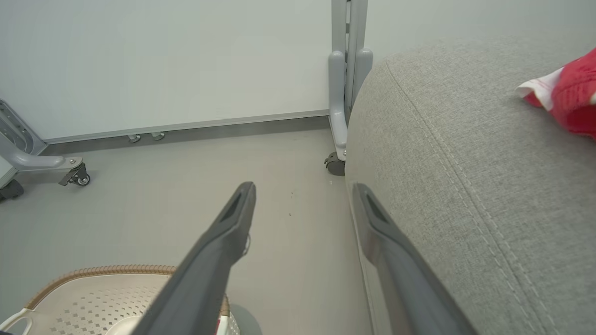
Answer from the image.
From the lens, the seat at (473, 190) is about 0.16m away.
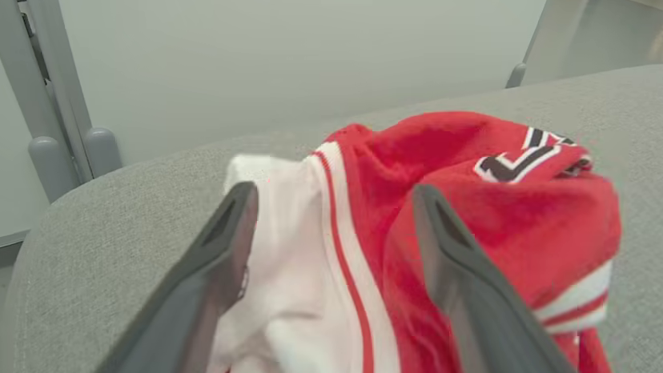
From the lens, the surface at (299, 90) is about 0.69m away.
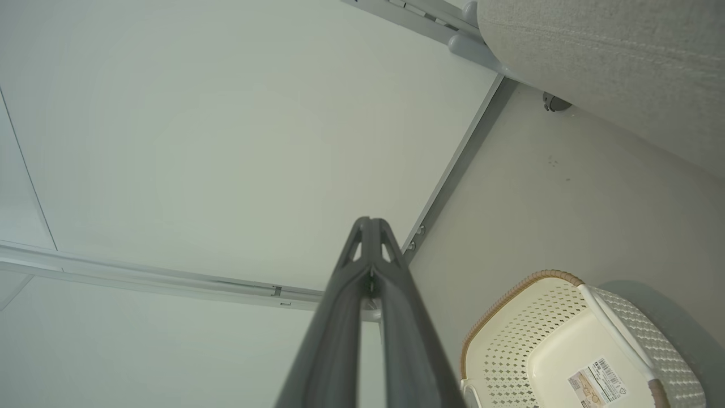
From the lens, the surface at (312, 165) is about 0.81m away.
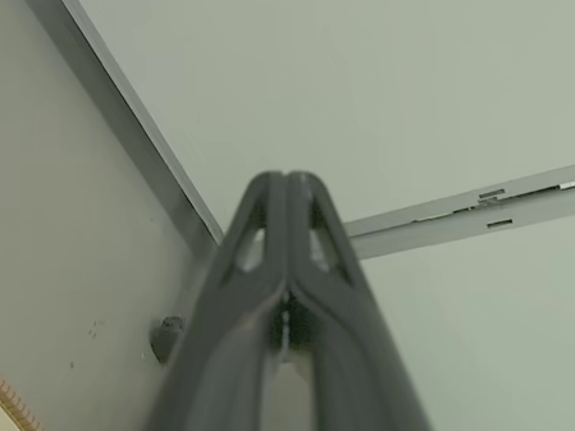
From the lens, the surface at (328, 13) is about 0.73m away.
